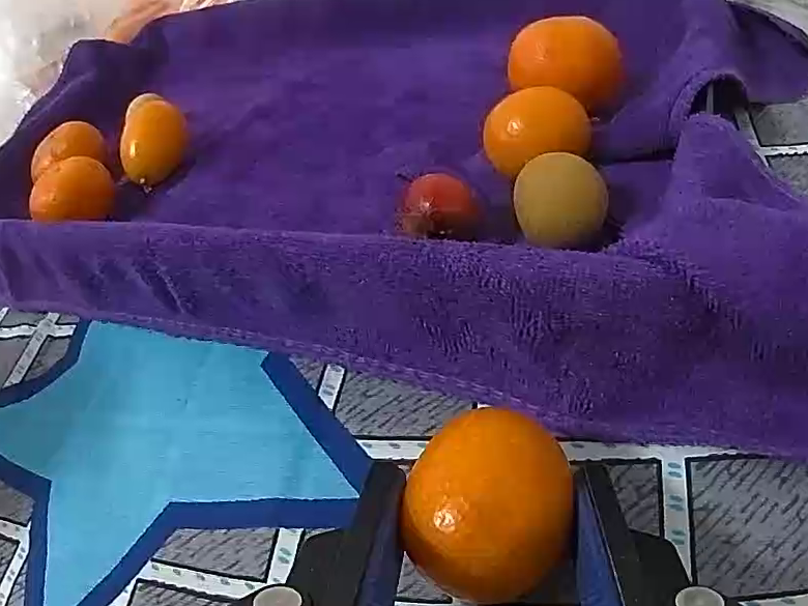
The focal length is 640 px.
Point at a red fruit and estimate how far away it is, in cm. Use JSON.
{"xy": [437, 206], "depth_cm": 17.1}
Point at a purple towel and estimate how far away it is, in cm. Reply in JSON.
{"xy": [731, 318], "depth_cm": 11.9}
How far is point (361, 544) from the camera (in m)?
0.09
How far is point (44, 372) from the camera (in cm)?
18.3
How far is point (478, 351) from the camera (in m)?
0.14
